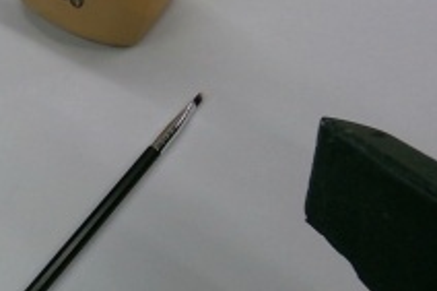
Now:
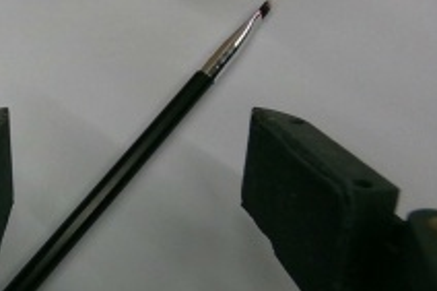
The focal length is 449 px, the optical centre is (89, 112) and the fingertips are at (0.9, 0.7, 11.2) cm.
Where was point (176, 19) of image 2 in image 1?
[134, 109]
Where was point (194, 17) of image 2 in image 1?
[148, 107]
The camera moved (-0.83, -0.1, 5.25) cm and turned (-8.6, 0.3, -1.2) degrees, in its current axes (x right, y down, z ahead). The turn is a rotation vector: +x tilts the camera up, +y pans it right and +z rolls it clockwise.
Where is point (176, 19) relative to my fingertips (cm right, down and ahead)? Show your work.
Match in image 1: (134, 109)
Lens distortion: small
Without the rotation = (134, 109) rotated by (8.6, -0.3, 1.2) degrees = (133, 42)
Disparity in x = 133 - 176 = -43 px
Pixels from centre = 133 - 89 = 44 px
Depth = (focal length × move right - pixels from centre × move ahead) / disparity = (449 × (-0.83) - 44 × 5.25) / (-43) = (-372.67 - 231) / (-43) = -603.67 / (-43) = 14.0 cm
Right of the camera = (x - centre x) × depth / focal length = (176 - 89) × 14.0 / 449 = 2.7 cm
Down from the camera = (y - centre y) × depth / focal length = (19 - 112) × 14.0 / 449 = -2.9 cm
From the fingertips = (right, down, depth) - fingertips = (2.7, -2.9, 14.0) - (0.9, 0.7, 11.2) = (1.8, -3.6, 2.8) cm
Between the fingers? no
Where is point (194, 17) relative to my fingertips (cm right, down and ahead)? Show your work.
Match in image 1: (148, 107)
Lens distortion: small
Without the rotation = (148, 107) rotated by (8.6, -0.3, 1.2) degrees = (147, 40)
Disparity in x = 147 - 194 = -47 px
Pixels from centre = 147 - 89 = 58 px
Depth = (focal length × move right - pixels from centre × move ahead) / disparity = (449 × (-0.83) - 58 × 5.25) / (-47) = (-372.67 - 304.5) / (-47) = -677.17 / (-47) = 14.4 cm
Right of the camera = (x - centre x) × depth / focal length = (194 - 89) × 14.4 / 449 = 3.4 cm
Down from the camera = (y - centre y) × depth / focal length = (17 - 112) × 14.4 / 449 = -3.0 cm
From the fingertips = (right, down, depth) - fingertips = (3.4, -3.0, 14.4) - (0.9, 0.7, 11.2) = (2.5, -3.7, 3.2) cm
Between the fingers? no
